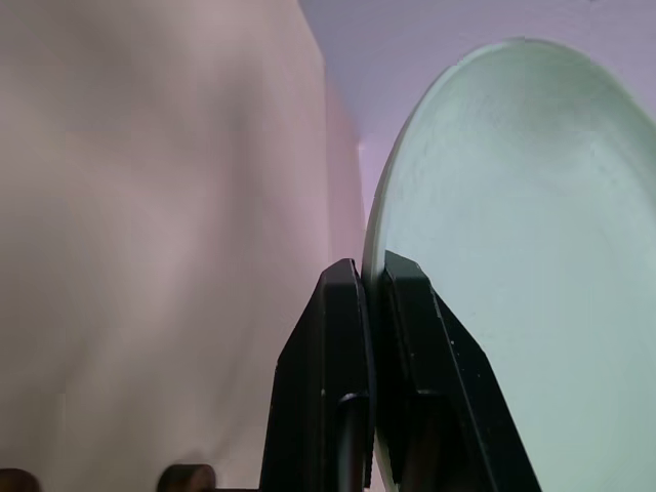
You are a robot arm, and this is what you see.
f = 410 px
Query: What's the camera depth reading for the spot at (577, 279)?
Result: Roughly 15.3 centimeters from the viewpoint.
Query: Work out which of the spot at (584, 220) and the spot at (460, 202) is closer to the camera.
Result: Going with the spot at (460, 202).
Query: How far is the spot at (598, 110) from where the picture was taken?
Result: 15.8 centimeters or so.
Query: I'd like to know which is nearer the camera: the spot at (551, 179) or the spot at (476, 167).
Result: The nearer one is the spot at (476, 167).
